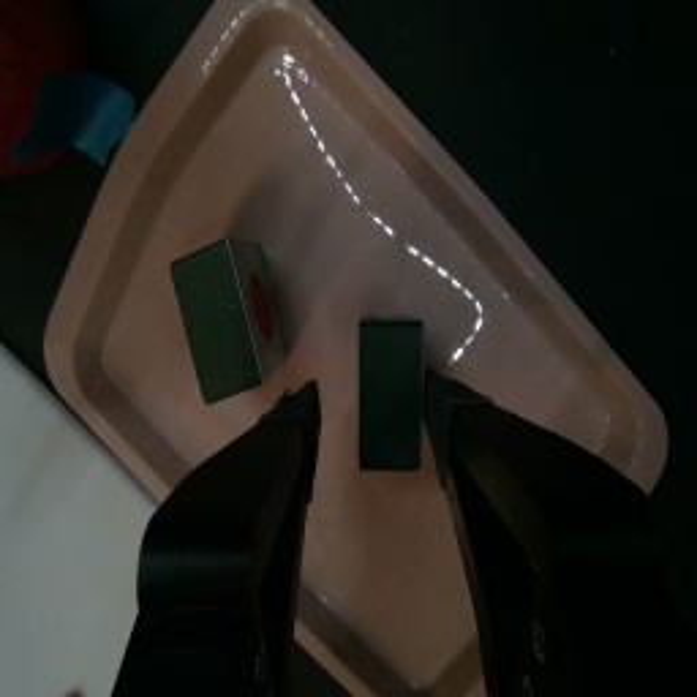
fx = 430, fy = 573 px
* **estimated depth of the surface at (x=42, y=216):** 17.0 cm.
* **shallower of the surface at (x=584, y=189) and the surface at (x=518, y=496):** The surface at (x=518, y=496).
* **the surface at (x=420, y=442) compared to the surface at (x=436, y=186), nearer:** The surface at (x=420, y=442).
